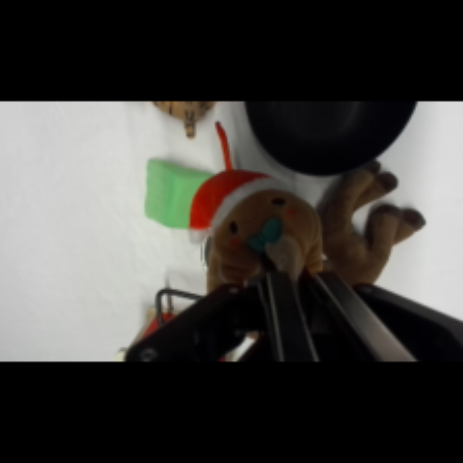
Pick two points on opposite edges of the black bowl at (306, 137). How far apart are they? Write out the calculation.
Actual size ≈ 14.8 cm
Edges: (257, 138), (397, 138)
Apparent size = 397 - 257 = 140 px
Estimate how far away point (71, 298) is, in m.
0.43
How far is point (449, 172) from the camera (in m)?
0.32
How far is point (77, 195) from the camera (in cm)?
37.4
